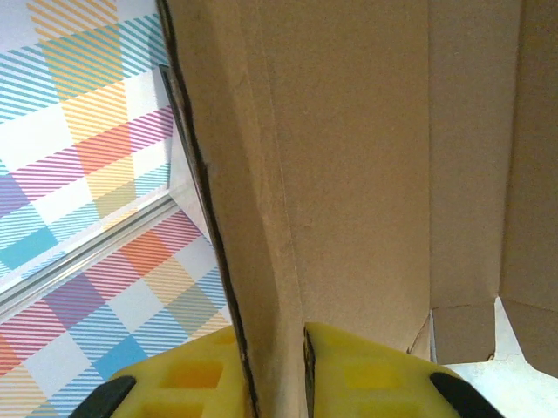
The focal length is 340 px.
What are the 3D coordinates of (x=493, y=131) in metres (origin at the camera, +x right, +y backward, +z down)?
(0.114, -0.176, -0.041)

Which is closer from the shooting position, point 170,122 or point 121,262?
point 170,122

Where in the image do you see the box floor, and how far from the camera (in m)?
(471, 157), 0.182 m

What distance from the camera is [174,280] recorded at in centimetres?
80.3

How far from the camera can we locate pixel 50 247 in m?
0.665

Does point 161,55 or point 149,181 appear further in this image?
point 149,181

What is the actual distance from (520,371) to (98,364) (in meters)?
0.711

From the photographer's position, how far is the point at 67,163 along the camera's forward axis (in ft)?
1.692

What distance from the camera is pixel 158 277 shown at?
795 mm

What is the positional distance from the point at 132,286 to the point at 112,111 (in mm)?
426

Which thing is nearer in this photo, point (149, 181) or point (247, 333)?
point (247, 333)

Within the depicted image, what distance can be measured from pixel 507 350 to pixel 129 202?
27.84 inches

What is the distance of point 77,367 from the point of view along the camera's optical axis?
0.674m

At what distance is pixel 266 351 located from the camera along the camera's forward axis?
0.068m

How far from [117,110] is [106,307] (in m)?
0.447

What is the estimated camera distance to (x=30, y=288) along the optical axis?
69.2cm

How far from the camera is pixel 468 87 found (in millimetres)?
164

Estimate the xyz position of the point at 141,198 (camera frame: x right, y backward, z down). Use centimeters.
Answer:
(-30.2, -77.5, -2.6)
